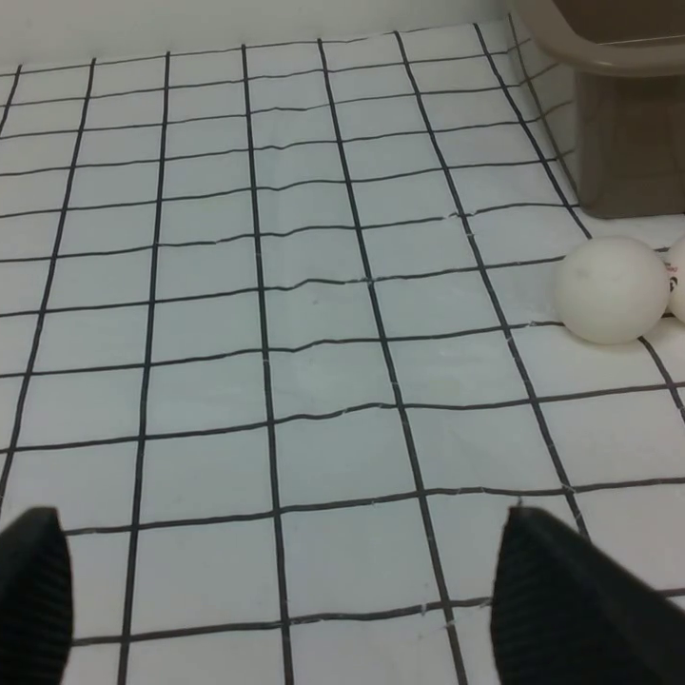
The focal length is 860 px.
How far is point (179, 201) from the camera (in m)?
0.42
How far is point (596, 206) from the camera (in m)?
0.38
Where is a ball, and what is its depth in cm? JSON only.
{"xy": [610, 291], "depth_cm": 30.6}
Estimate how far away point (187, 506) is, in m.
0.29
